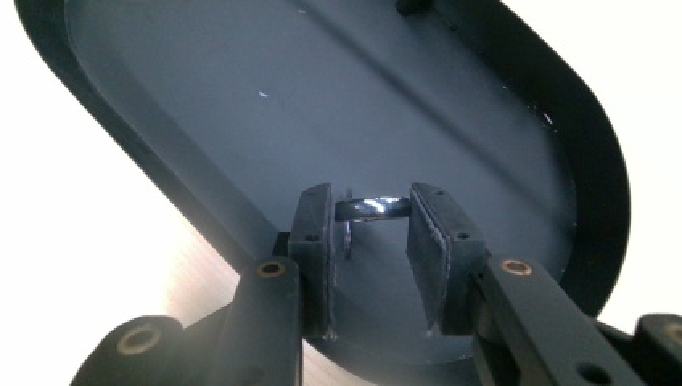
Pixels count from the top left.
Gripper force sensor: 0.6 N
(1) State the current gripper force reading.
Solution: The gripper force reading is 0.6 N.
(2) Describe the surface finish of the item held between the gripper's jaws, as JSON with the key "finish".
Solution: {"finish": "shiny"}
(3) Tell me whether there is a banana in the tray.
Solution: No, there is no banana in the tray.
(4) Can you tell how far the black oval tray located at (200, 97) is from the camera? A rough figure will do.
Solution: Around 169 mm.
(5) how far away is the point at (613, 53) from the camera in this shot
A rough figure will do.
Solution: Somewhere near 178 mm.
(6) Is the point at (266, 245) less than 80 mm away from where the picture was taken?
Solution: no
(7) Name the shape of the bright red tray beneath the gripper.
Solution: The tray is dark rather than bright red, and it is an elongated shape with rounded ends.
